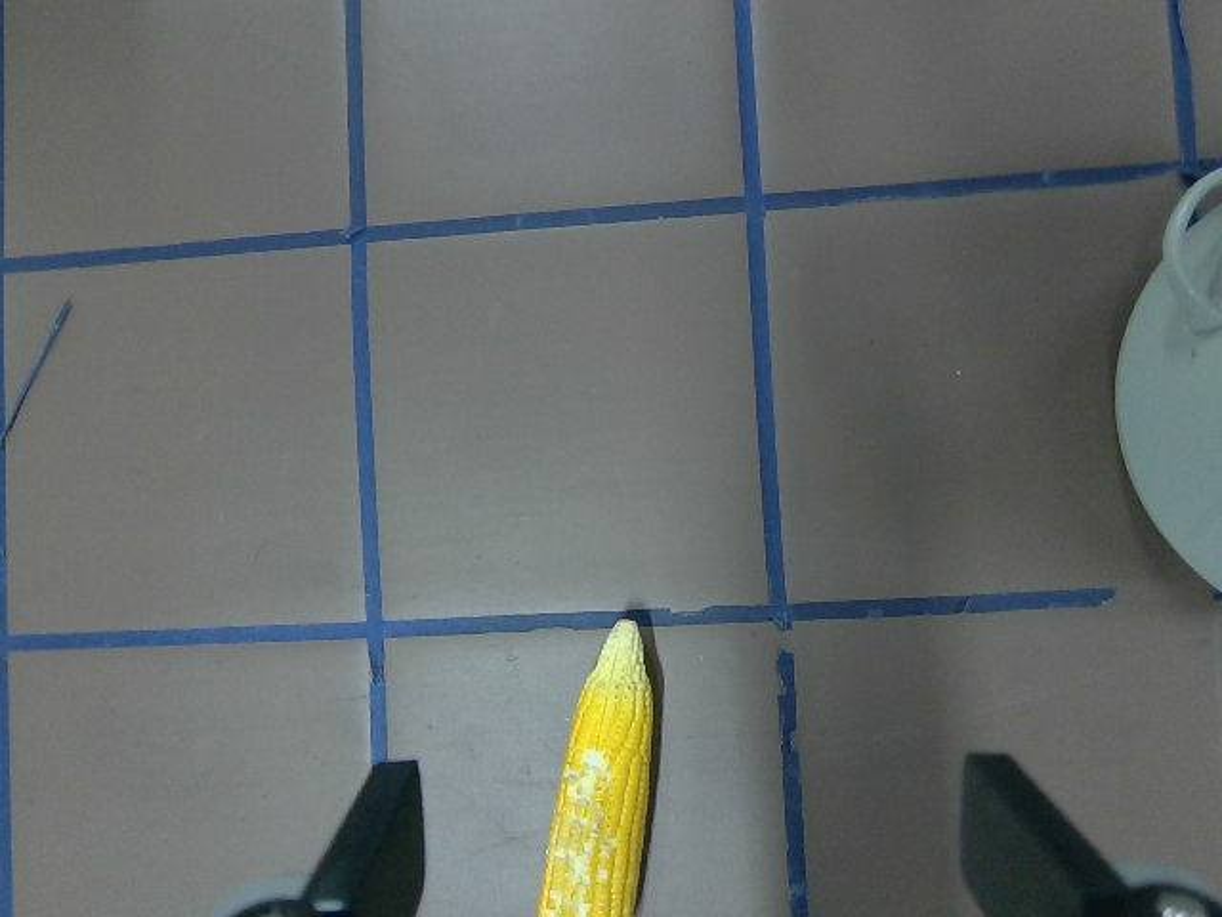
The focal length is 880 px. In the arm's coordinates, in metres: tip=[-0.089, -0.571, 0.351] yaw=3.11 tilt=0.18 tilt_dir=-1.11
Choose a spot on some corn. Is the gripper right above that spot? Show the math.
Corn: pixel (592, 877)
Going straight down, the gripper lands at: (693, 594)
Gap right in the picture ≈ -0.055 m
Gap up in the picture ≈ -0.145 m
Picture right, in the arm's axes = (cos(yaw), sin(yaw)) = (cos(3.11), sin(3.11)) = (-1.000, 0.032)
Picture up, in the arm's axes = (-sin(yaw), cos(yaw)) = (-0.032, -1.000)
Move = gap right * picture right + gap up * picture up = -0.055 * (-1.000, 0.032) + (-0.145) * (-0.032, -1.000) = (0.060, 0.143) m
New position = tip + move = (-0.089, -0.571) + (0.060, 0.143) = (-0.029, -0.428) m
Length of the move = sqrt(0.060^2 + 0.143^2) = 0.155 m
Lined up (within 0.02 m)? 0.155 >= 0.02, so no
